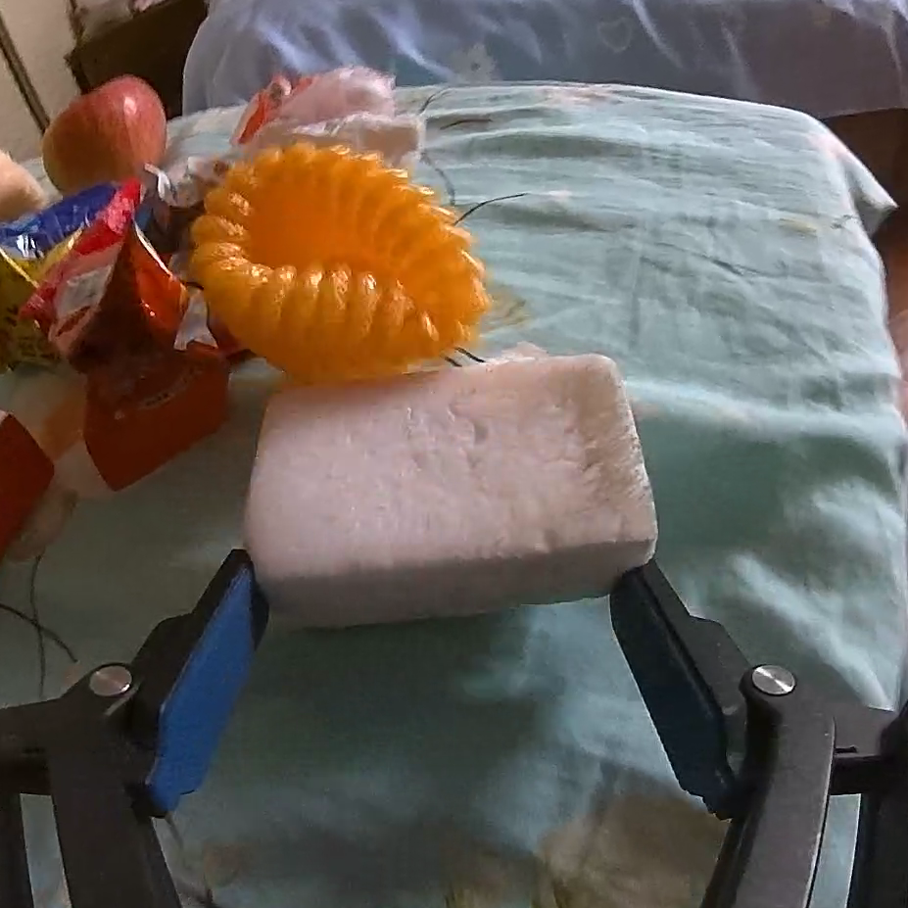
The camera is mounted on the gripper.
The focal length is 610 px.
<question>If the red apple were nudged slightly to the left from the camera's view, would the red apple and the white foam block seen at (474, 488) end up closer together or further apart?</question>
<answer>Further apart</answer>
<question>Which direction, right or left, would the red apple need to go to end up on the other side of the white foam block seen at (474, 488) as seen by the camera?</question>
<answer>Right</answer>
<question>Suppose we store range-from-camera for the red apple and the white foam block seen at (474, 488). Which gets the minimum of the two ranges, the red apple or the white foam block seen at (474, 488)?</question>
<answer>The white foam block</answer>
